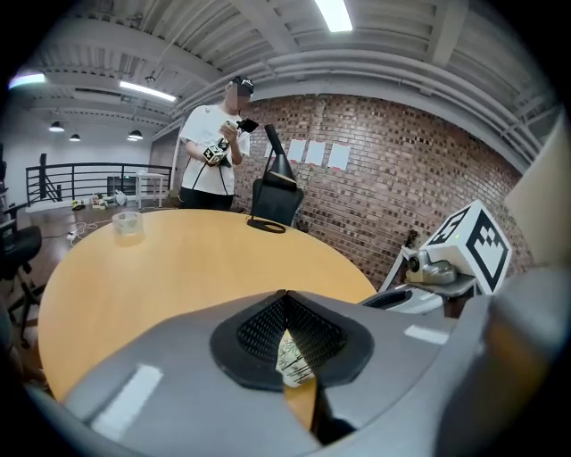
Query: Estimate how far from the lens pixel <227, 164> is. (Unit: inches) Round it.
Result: Approx. 34 inches
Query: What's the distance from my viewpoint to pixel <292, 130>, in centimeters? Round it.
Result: Approx. 162 centimeters
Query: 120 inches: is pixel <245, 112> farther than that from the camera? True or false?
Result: False
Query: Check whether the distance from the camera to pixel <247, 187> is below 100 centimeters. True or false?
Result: False
